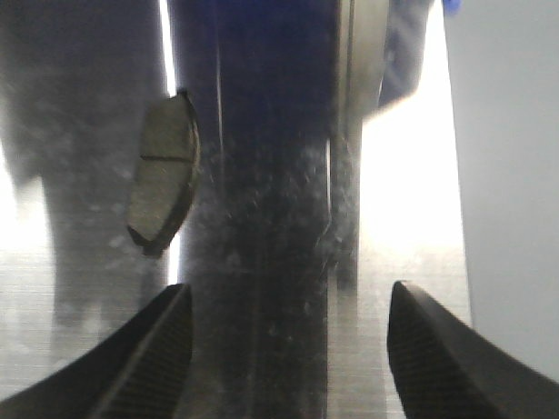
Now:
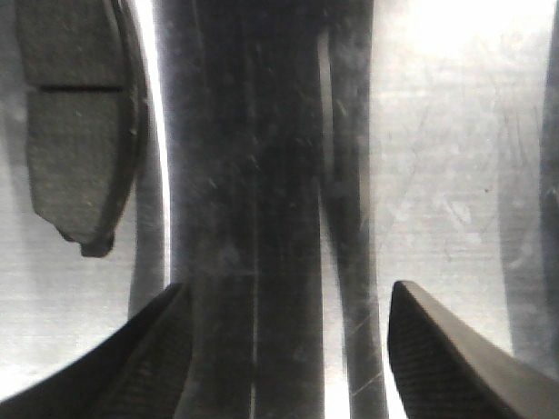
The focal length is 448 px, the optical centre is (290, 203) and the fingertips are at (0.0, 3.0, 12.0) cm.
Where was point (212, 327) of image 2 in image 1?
[215, 308]
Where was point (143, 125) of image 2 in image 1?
[195, 183]
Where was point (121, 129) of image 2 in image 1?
[185, 179]
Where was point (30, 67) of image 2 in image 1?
[143, 147]
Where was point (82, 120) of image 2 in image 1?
[165, 173]
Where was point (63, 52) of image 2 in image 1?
[162, 141]
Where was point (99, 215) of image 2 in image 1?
[162, 224]
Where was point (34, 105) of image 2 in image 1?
[140, 167]
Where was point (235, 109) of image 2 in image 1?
[248, 177]
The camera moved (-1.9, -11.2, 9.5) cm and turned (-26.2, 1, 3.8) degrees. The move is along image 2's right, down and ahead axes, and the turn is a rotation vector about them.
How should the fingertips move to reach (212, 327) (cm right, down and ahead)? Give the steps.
Same point in image 1: (215, 308)
Lens distortion: small
Without the rotation = (215, 308) rotated by (26.2, -1, -3.8) degrees = (207, 105)
Disparity in y = 105 - 327 = -222 px
Pixels from centre = 105 - 203 = -98 px
Depth = (focal length * move down - pixels from centre * move ahead) / disparity = (448 * (-11.2) - (-98) * 9.5) / (-222) = (-5017.6 - (-931)) / (-222) = -4086.6 / (-222) = 18.4 cm
Right of the camera = (x - centre x) * depth / focal length = (212 - 290) * 18.4 / 448 = -3.2 cm
Down from the camera = (y - centre y) * depth / focal length = (327 - 203) * 18.4 / 448 = 5.1 cm
From the fingertips = (right, down, depth) - fingertips = (-3.2, 5.1, 18.4) - (0.0, 3.0, 12.0) = (-3.2, 2.1, 6.4) cm
Between the fingers? no
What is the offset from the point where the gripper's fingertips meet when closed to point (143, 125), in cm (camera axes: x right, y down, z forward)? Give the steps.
Same point in image 1: (195, 183)
Lens distortion: small
Without the rotation = (195, 183) rotated by (26.2, -1, -3.8) degrees = (164, -35)
Disparity in y = -35 - 125 = -160 px
Pixels from centre = -35 - 203 = -238 px
Depth = (focal length * move down - pixels from centre * move ahead) / disparity = (448 * (-11.2) - (-238) * 9.5) / (-160) = (-5017.6 - (-2261)) / (-160) = -2756.6 / (-160) = 17.2 cm
Right of the camera = (x - centre x) * depth / focal length = (143 - 290) * 17.2 / 448 = -5.6 cm
Down from the camera = (y - centre y) * depth / focal length = (125 - 203) * 17.2 / 448 = -3.0 cm
From the fingertips = (right, down, depth) - fingertips = (-5.6, -3.0, 17.2) - (0.0, 3.0, 12.0) = (-5.6, -6.0, 5.2) cm
Between the fingers? no
